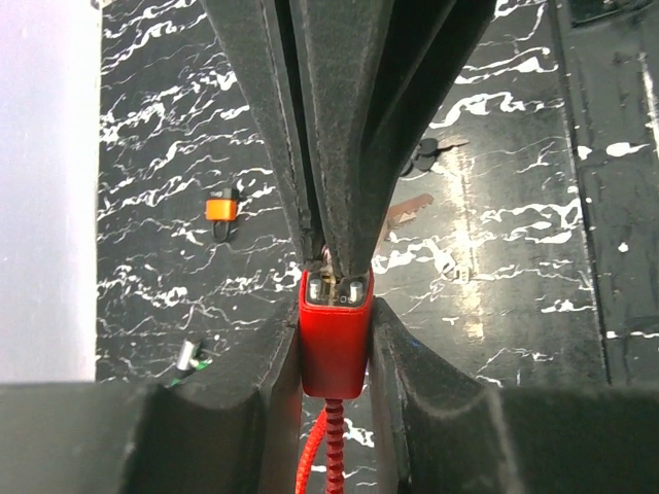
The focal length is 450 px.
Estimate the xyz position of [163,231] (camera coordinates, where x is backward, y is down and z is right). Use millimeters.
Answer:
(-669, -24, -246)

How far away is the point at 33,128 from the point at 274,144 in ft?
2.548

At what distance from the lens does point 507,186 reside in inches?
17.25

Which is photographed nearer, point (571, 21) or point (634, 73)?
point (634, 73)

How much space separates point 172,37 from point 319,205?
732mm

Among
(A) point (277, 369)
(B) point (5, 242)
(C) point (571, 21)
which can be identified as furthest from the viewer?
(B) point (5, 242)

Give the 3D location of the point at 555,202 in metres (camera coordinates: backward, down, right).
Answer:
(-0.415, -0.043, 0.215)

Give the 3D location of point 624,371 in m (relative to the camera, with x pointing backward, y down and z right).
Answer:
(-0.373, 0.107, 0.256)

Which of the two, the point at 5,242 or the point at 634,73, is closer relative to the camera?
the point at 634,73

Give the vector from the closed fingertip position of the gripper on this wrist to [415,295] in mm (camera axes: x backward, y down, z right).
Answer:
(-321, 33, 89)

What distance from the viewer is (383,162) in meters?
0.104

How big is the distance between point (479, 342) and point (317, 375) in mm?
357

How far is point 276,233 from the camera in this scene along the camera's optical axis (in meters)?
0.568

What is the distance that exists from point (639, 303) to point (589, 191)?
0.354 feet

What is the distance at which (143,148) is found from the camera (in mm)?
712

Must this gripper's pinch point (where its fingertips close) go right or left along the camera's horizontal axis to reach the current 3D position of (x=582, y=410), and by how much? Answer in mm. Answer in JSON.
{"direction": "right", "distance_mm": 16}

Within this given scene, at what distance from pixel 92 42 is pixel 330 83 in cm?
91.3

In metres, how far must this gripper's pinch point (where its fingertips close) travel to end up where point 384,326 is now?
0.040

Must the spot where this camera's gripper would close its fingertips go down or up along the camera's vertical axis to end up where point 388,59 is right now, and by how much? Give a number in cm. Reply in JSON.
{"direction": "up", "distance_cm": 5.8}

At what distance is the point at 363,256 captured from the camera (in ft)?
0.369

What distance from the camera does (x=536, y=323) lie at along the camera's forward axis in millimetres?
410

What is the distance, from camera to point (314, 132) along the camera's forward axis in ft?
0.290

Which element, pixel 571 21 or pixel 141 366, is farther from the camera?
pixel 141 366

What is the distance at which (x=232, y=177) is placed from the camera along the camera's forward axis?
61.4cm

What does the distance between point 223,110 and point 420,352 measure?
60.9 centimetres

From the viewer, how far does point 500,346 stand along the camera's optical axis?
0.423m

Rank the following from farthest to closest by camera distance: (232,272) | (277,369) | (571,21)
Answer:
(232,272) → (571,21) → (277,369)
